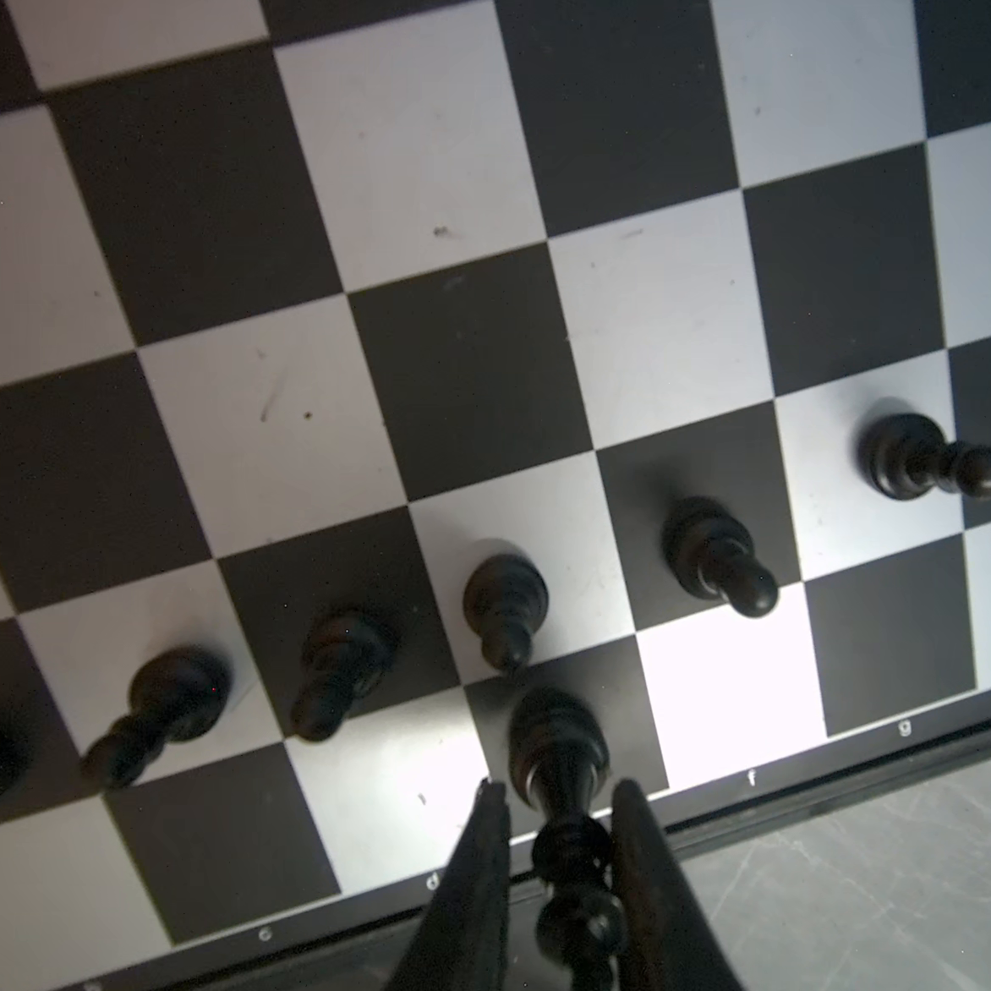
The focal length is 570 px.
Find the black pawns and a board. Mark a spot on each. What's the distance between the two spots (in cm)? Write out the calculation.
Black pawns: at (719, 556), depth ~ 10.1 cm
Board: at (385, 302), depth ~ 9.8 cm
Offset across the image ~ 7.2 cm
Depth offset = 10.1 - 9.8 = 0.3 cm
Distance = sqrt(offset across the image**2 + depth offset**2) = sqrt(7.2**2 + 0.3**2) = 7.2 cm
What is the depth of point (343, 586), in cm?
10.6
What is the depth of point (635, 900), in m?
0.071
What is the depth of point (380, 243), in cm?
9.7
